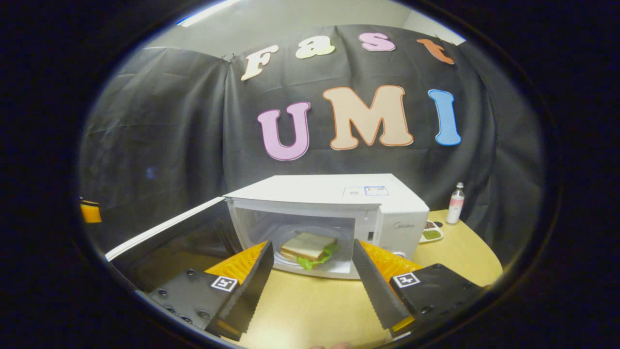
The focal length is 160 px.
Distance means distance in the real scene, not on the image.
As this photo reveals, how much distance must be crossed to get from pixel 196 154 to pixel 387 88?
3.619 feet

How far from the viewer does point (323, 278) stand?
1.084ft

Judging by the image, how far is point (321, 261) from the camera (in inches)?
12.04

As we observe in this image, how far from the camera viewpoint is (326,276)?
31.3cm

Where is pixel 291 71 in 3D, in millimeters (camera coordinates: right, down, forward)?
(-106, -662, 662)

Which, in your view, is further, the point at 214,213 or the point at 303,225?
the point at 303,225

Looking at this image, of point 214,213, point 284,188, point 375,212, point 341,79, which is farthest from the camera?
point 341,79

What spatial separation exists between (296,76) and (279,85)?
0.362ft

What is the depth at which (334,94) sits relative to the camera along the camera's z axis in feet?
2.059

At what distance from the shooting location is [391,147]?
602mm

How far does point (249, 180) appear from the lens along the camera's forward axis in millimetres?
867

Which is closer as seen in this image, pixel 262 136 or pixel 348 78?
pixel 348 78

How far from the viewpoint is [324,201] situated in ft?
0.885

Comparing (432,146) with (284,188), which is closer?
(284,188)

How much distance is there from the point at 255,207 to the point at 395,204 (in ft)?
0.910

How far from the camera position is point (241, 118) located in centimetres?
80.6

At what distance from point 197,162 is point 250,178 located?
1.188 ft

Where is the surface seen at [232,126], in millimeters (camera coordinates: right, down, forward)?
(-489, -364, 832)

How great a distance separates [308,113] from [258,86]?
396 millimetres

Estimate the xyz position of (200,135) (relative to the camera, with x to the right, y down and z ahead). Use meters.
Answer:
(-0.673, -0.292, 0.740)

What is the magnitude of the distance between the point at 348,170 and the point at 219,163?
0.766m

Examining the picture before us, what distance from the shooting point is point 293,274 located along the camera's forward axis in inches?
13.99

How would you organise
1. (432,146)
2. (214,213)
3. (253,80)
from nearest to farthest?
(214,213)
(432,146)
(253,80)
